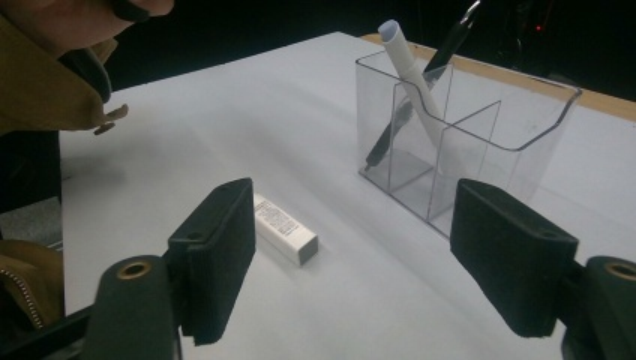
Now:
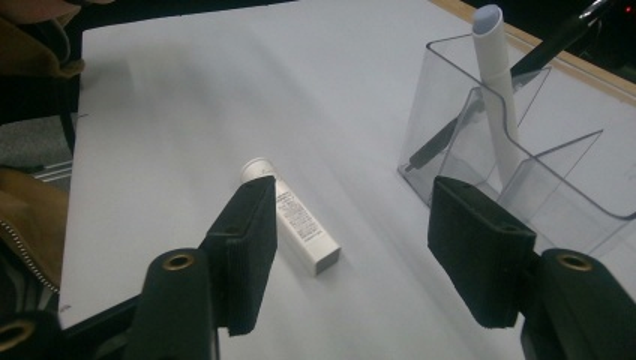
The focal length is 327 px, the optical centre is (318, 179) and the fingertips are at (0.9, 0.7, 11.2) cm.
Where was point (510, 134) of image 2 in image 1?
[429, 111]
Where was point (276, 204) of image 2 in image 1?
[255, 210]
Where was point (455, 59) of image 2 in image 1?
[378, 66]
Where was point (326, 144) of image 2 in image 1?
[292, 162]
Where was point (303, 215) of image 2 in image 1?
[281, 216]
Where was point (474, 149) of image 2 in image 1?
[416, 141]
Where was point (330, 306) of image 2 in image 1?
[318, 290]
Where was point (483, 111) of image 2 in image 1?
[412, 107]
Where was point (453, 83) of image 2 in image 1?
[382, 85]
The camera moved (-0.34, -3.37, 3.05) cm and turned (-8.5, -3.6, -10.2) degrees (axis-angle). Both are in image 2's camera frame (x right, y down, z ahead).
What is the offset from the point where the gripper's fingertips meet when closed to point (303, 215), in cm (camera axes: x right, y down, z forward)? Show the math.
Match in image 1: (281, 216)
Lens distortion: small
With the camera's turn undone = (281, 216) rotated by (8.5, 3.6, 10.2) degrees = (300, 162)
Shift in y = 162 - 215 = -53 px
Pixels from centre = 162 - 179 = -17 px
Depth = (focal length * move down - pixels from centre * move ahead) / shift = (327 * (-3.37) - (-17) * 3.05) / (-53) = (-1101.99 - (-51.85)) / (-53) = -1050.14 / (-53) = 19.8 cm
Right of the camera = (x - centre x) * depth / focal length = (303 - 318) * 19.8 / 327 = -0.9 cm
Down from the camera = (y - centre y) * depth / focal length = (215 - 179) * 19.8 / 327 = 2.2 cm
From the fingertips = (right, down, depth) - fingertips = (-0.9, 2.2, 19.8) - (0.9, 0.7, 11.2) = (-1.8, 1.5, 8.6) cm
Between the fingers? no
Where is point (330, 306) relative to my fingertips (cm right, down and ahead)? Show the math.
Match in image 1: (318, 290)
Lens distortion: small
With the camera's turn undone = (318, 290) rotated by (8.5, 3.6, 10.2) degrees = (323, 238)
Shift in y = 238 - 306 = -68 px
Pixels from centre = 238 - 179 = 59 px
Depth = (focal length * move down - pixels from centre * move ahead) / shift = (327 * (-3.37) - 59 * 3.05) / (-68) = (-1101.99 - 179.95) / (-68) = -1281.94 / (-68) = 18.9 cm
Right of the camera = (x - centre x) * depth / focal length = (330 - 318) * 18.9 / 327 = 0.7 cm
Down from the camera = (y - centre y) * depth / focal length = (306 - 179) * 18.9 / 327 = 7.3 cm
From the fingertips = (right, down, depth) - fingertips = (0.7, 7.3, 18.9) - (0.9, 0.7, 11.2) = (-0.2, 6.6, 7.7) cm
Between the fingers? no
